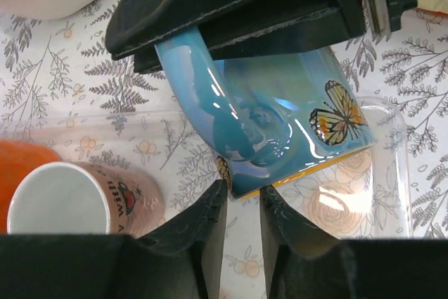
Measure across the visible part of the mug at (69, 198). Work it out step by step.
True size ≈ 10.4 cm
Edge pixels: (12, 197), (163, 201)
Size in pixels = sqrt((163 - 12)^2 + (201 - 197)^2) = 151 px
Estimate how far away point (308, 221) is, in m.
0.09
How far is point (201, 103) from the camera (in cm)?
10.0
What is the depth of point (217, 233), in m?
0.12
